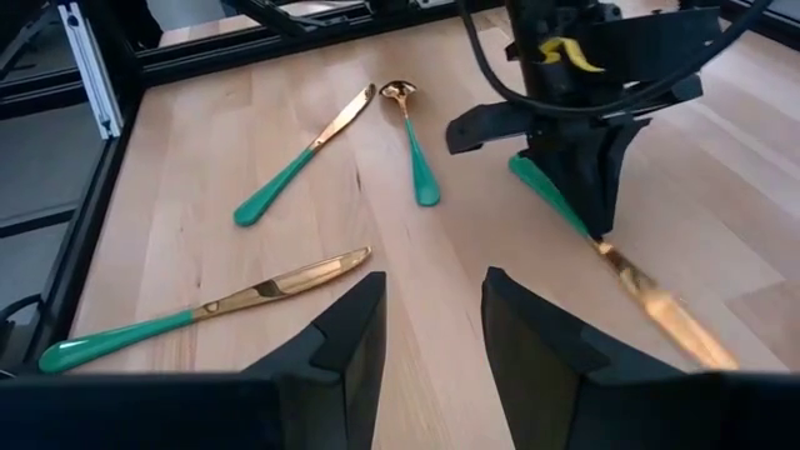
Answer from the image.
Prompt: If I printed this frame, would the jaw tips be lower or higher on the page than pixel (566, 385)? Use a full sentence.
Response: In the frame, the jaw tips appear higher than pixel (566, 385).

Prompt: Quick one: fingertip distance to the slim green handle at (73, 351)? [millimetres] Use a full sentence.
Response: Measured from the fingertips, the slim green handle at (73, 351) is 286 millimetres away.

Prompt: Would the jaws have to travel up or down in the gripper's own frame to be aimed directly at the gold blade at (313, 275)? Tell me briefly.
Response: It's down in the gripper's frame.

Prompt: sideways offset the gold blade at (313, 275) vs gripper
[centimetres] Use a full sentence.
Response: The arm's lateral step to align the jaws with the gold blade at (313, 275) is 7.4 centimetres to the left.

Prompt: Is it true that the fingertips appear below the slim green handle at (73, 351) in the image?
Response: No.

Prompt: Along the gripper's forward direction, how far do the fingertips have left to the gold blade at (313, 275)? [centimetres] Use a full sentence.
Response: In the pointing direction, the distance still to close between the jaws and the gold blade at (313, 275) is 16.6 centimetres.

